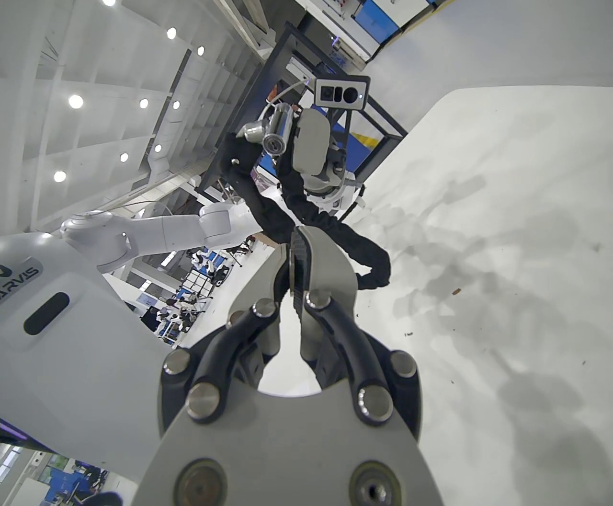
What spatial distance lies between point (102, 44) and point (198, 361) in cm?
518.0

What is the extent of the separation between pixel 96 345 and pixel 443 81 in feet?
9.713

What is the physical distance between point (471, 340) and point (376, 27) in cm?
611.0

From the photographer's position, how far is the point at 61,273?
325 millimetres

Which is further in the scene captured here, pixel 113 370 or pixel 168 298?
pixel 168 298

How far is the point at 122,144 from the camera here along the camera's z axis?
474.7 centimetres

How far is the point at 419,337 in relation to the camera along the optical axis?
0.948 ft

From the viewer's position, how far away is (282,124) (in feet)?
0.580

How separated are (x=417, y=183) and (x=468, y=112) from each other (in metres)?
0.179

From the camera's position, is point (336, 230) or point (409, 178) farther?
point (409, 178)

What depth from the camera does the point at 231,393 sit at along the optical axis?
59 millimetres

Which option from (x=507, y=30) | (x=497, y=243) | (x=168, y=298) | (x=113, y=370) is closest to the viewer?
(x=497, y=243)

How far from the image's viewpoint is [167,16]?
12.298ft

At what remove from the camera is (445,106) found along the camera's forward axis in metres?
0.524

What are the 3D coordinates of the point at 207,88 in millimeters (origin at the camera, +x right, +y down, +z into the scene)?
(-2416, -4249, 6084)

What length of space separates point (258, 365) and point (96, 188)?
649.2 cm

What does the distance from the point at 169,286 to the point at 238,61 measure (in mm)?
6335

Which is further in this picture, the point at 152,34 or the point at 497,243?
the point at 152,34

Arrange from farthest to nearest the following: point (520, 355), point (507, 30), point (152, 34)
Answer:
point (152, 34) → point (507, 30) → point (520, 355)

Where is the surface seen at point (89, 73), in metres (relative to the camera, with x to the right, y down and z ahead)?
(-3.183, -2.637, 3.230)

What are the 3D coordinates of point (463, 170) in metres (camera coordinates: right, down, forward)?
(0.287, -0.126, 0.375)

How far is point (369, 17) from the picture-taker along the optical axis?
13.572 ft

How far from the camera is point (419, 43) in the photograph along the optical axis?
316.4 centimetres
